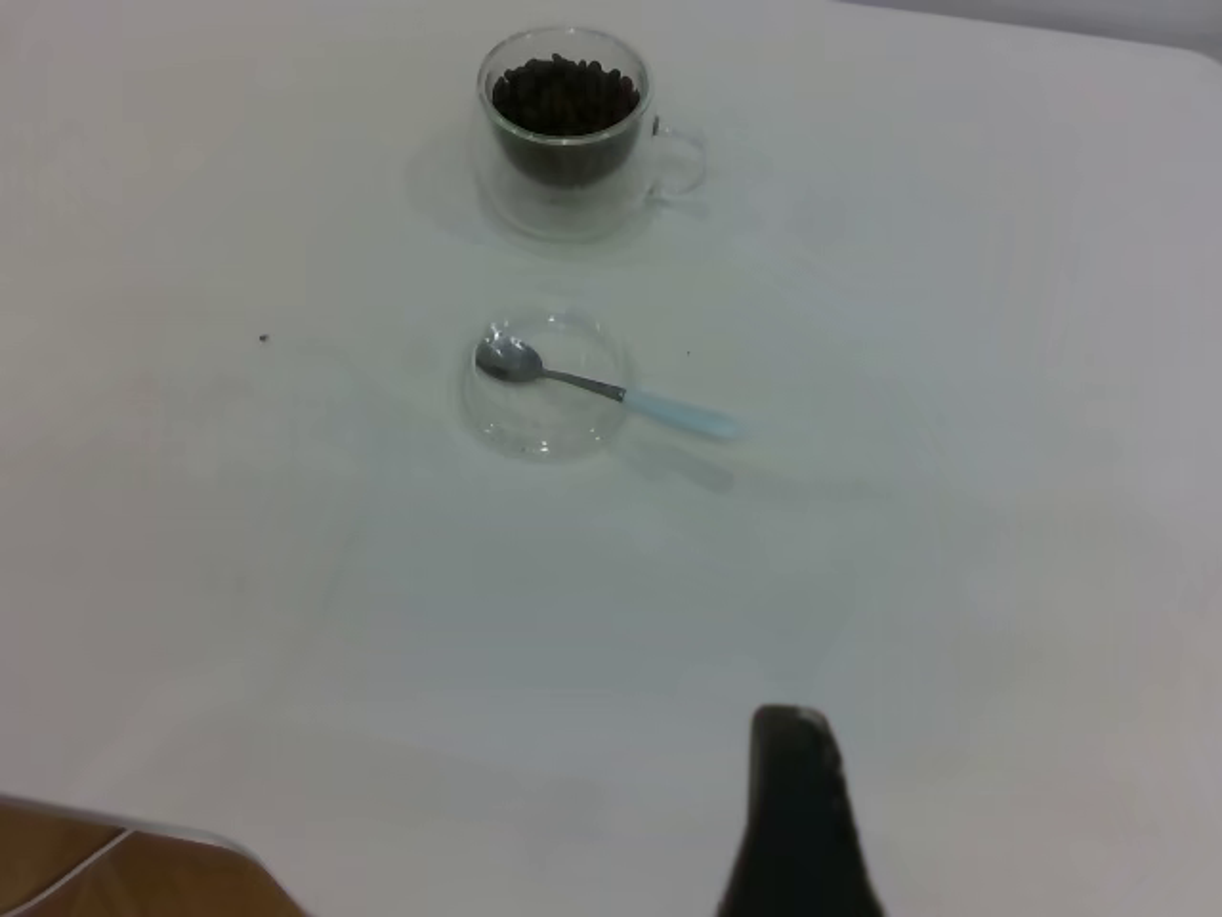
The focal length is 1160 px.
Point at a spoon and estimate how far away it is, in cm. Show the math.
Position in the image: (506, 358)
Endpoints: (478, 351), (733, 419)
Apparent span = √((733 − 478)² + (419 − 351)²) = 264 px
Physical span ≈ 13.0 cm
Depth = focal length × physical span ÷ apparent span = 1160 × 13.0 ÷ 264 = 57.1 cm
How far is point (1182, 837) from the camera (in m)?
0.461
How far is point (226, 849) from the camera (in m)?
0.459
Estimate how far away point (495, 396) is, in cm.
57.0
